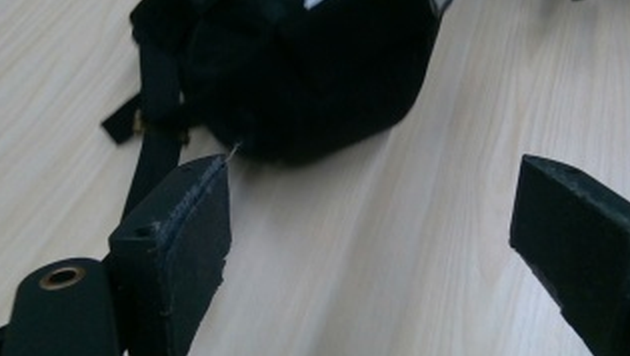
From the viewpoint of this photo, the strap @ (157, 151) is 0.218 metres away.
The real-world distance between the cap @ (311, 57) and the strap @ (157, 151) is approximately 0.101 metres.
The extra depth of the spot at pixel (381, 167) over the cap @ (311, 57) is 0.082 metres.
